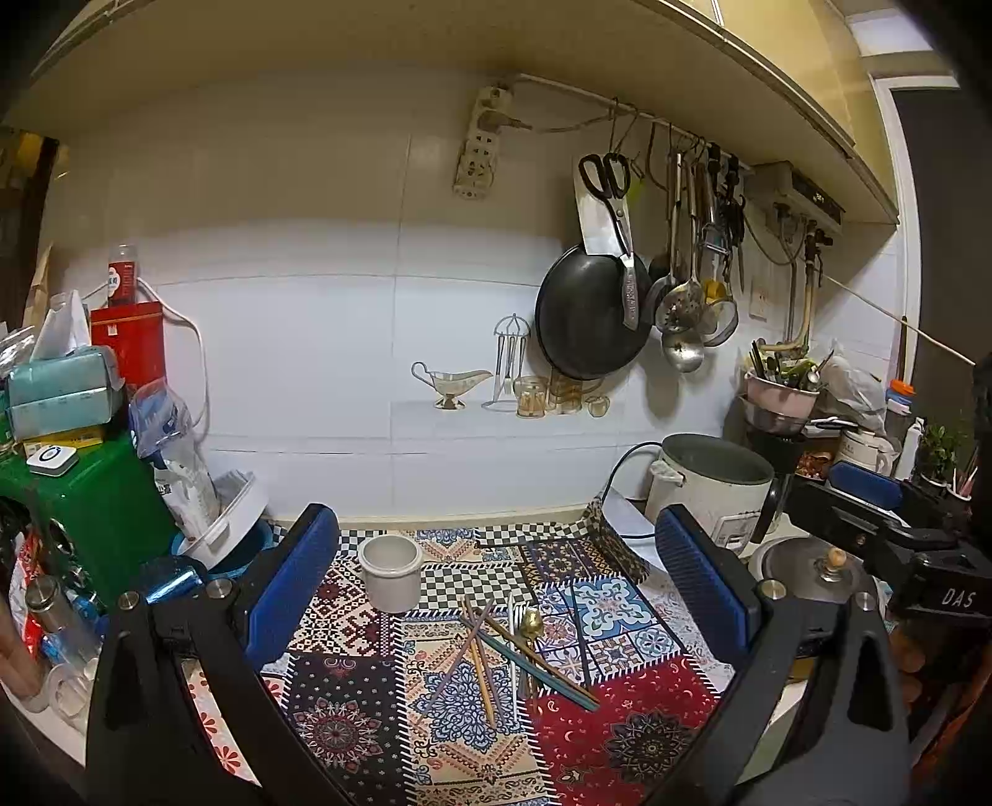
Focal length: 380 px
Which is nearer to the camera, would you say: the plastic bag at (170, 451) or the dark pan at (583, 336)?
the plastic bag
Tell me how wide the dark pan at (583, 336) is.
Something like 15.5 cm.
